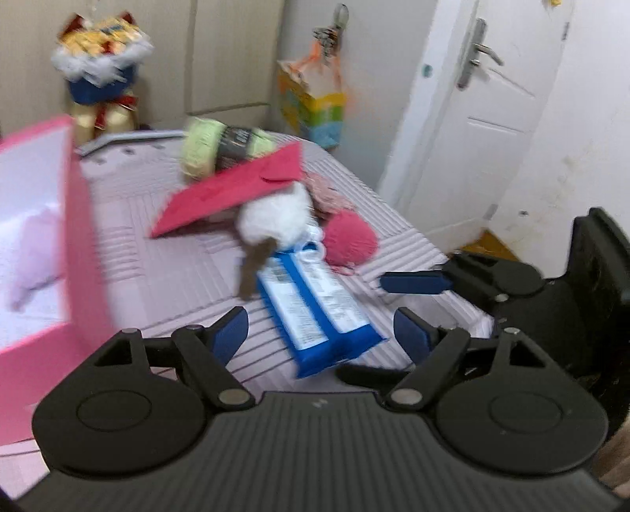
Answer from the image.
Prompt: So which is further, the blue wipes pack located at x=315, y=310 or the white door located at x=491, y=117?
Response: The white door.

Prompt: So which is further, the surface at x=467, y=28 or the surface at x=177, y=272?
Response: The surface at x=467, y=28.

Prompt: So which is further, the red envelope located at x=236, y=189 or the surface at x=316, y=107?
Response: The surface at x=316, y=107.

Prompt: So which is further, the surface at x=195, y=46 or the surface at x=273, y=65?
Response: The surface at x=273, y=65.

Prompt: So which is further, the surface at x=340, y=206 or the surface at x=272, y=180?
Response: The surface at x=340, y=206.

